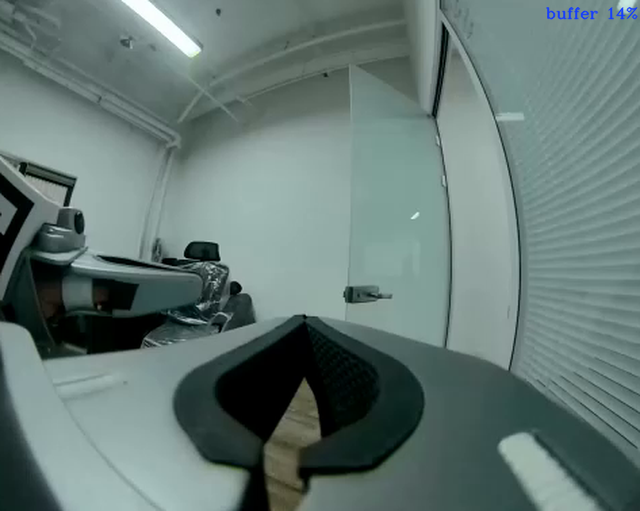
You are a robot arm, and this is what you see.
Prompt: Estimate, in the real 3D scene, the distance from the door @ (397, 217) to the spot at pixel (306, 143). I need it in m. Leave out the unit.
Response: 1.43

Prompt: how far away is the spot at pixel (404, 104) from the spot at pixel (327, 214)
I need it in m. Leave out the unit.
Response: 1.08

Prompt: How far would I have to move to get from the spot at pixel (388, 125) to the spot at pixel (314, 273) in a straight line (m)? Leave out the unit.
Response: 1.29

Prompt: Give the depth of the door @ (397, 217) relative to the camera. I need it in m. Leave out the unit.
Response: 0.99

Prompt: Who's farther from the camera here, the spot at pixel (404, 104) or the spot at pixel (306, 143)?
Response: spot at pixel (306, 143)

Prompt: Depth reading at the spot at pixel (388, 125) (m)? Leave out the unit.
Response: 0.99

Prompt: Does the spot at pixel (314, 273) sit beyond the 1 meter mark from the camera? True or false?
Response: True.

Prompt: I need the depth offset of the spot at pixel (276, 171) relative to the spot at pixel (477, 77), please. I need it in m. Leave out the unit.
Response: 1.53

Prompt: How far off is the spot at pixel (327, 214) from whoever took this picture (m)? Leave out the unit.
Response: 1.80

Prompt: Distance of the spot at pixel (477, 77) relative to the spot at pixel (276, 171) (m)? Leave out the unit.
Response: 1.87

